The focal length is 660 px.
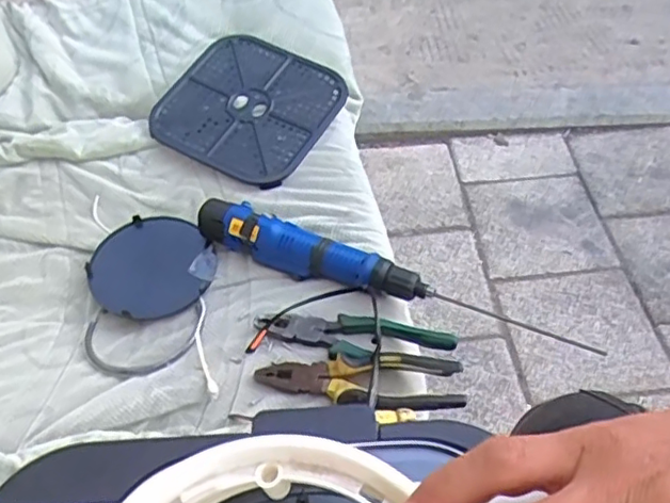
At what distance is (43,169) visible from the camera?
81.2 cm

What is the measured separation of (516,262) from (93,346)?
757mm

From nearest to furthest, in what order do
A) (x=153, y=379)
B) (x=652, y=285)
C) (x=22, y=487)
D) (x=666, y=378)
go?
(x=22, y=487), (x=153, y=379), (x=666, y=378), (x=652, y=285)

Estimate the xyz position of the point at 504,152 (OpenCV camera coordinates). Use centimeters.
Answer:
(33.8, -19.7, 130.9)

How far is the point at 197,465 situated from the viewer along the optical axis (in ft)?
0.915

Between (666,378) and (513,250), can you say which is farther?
(513,250)

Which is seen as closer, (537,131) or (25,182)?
(25,182)

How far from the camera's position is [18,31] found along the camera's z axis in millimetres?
952

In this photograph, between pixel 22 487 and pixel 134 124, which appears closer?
pixel 22 487

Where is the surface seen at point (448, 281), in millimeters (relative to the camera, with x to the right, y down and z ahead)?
(200, 53, 1152)

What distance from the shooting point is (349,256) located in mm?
681

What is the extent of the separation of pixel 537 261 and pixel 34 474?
951 mm

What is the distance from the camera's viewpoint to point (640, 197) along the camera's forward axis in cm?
124.9

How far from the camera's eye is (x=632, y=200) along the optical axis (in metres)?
1.247

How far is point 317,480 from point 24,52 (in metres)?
0.874

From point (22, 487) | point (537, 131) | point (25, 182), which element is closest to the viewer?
point (22, 487)

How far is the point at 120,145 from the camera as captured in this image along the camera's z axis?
827 mm

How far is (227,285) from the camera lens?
0.725 meters

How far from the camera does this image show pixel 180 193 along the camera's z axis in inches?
31.61

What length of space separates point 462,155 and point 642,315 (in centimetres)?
44.9

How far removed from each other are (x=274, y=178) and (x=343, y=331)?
0.240 m

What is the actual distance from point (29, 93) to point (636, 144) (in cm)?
110.4

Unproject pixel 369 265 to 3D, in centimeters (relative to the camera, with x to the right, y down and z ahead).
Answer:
(3.5, 1.5, 66.7)
